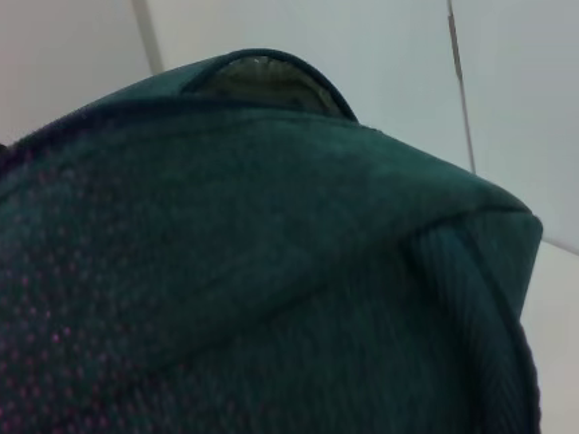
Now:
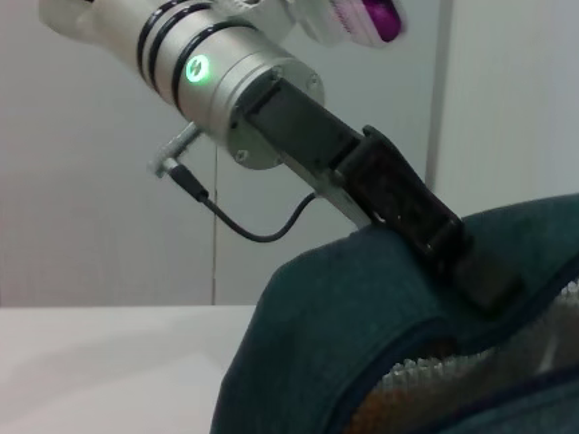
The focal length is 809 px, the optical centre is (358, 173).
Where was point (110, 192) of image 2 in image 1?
out of view
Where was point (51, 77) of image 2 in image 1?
out of view
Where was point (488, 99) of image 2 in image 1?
[190, 23]
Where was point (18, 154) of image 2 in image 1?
out of view
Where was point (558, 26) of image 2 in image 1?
out of view
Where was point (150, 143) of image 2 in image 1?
out of view
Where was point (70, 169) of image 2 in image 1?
out of view
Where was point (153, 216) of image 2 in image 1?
out of view
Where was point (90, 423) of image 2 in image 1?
out of view
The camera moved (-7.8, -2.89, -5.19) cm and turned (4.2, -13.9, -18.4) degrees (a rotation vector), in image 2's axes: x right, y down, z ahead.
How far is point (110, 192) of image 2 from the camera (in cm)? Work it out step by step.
Same point in image 1: out of view, so can't triangulate
Estimated depth ≈ 136.4 cm
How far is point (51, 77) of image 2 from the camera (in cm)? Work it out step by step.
Same point in image 1: out of view, so can't triangulate
Estimated depth ≈ 130.1 cm
